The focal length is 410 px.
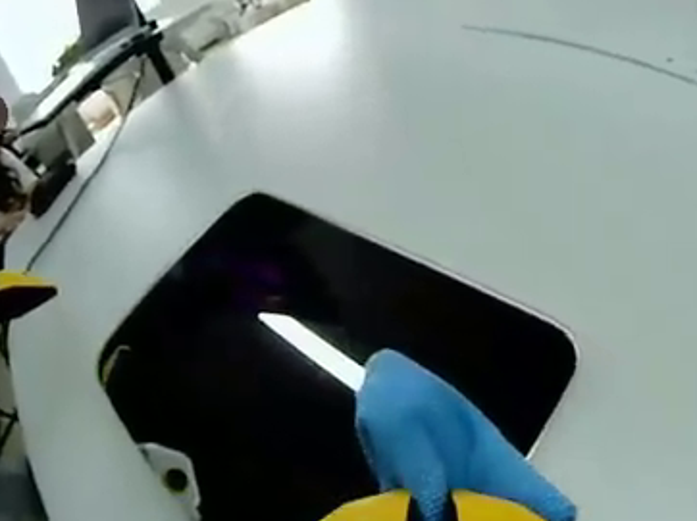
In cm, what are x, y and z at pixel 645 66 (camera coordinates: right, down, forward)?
(26.2, -19.6, 27.3)

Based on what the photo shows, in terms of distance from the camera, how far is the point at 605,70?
0.908ft

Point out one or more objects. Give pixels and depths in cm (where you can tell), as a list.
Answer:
- mirror (255, 400)
- cloth (438, 454): 10.4 cm

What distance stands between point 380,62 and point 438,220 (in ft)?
0.797

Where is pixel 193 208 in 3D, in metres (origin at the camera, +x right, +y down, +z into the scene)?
(-0.119, -0.042, 0.295)

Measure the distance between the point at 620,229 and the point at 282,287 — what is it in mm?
176

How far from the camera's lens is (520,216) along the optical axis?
0.195 metres

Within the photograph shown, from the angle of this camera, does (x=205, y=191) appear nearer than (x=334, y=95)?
Yes

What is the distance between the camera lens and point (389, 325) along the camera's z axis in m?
0.171

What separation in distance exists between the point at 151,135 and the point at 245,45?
0.262 metres

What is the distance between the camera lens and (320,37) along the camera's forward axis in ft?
1.629

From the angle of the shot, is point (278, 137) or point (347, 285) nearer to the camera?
point (347, 285)

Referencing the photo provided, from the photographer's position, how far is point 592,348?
0.139 metres

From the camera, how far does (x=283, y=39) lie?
0.549 m

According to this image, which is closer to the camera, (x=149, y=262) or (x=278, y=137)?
(x=149, y=262)

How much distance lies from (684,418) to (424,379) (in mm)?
106

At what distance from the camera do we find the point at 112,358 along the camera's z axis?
0.219 m

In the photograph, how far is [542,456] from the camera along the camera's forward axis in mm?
120
